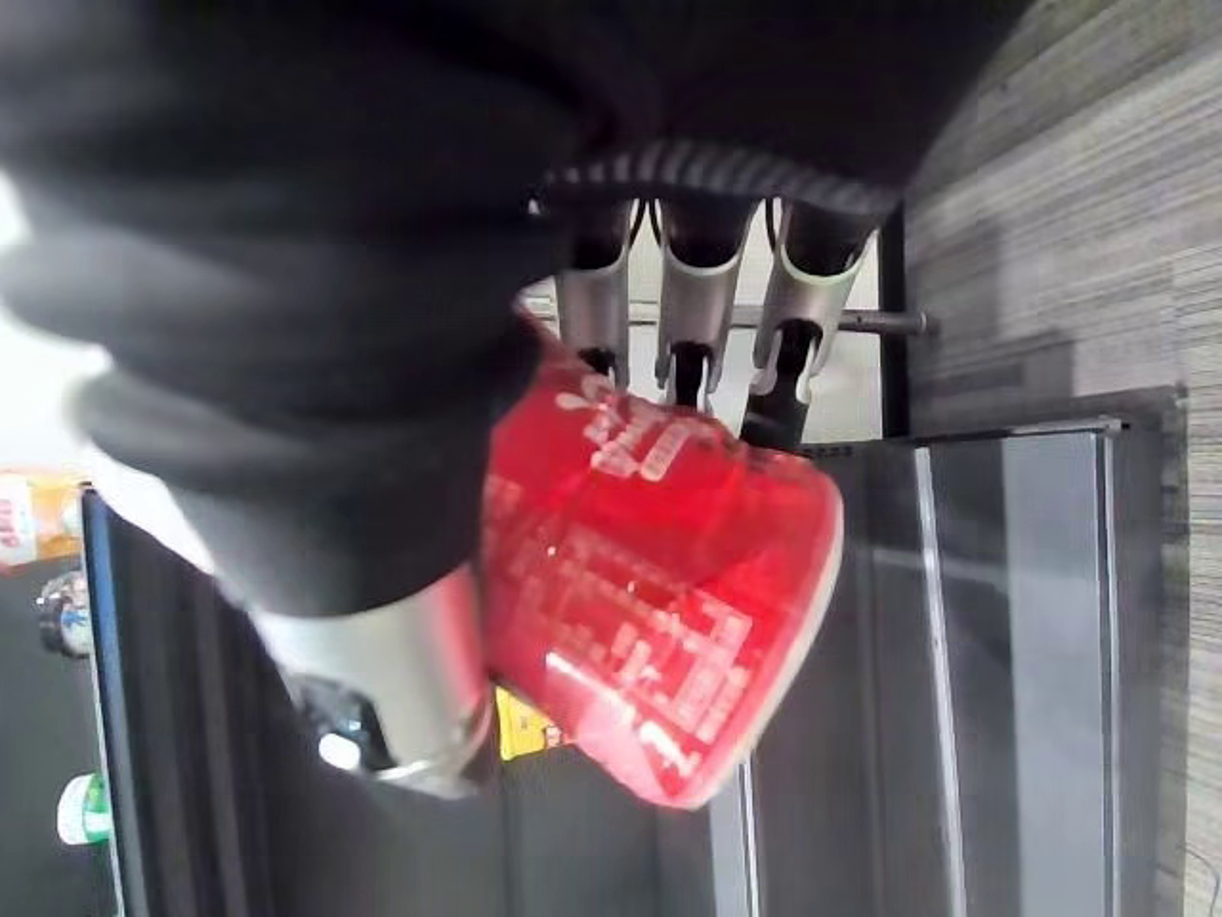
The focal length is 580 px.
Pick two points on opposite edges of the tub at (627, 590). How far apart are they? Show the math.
Physical span: about 5.8 cm
Opposite edges: (562, 730), (709, 419)
Span in the image = sqrt((709 - 562)^2 + (730 - 419)^2) = 344 px
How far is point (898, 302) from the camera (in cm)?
88.5
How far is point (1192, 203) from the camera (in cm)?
54.2
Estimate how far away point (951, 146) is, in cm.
77.5
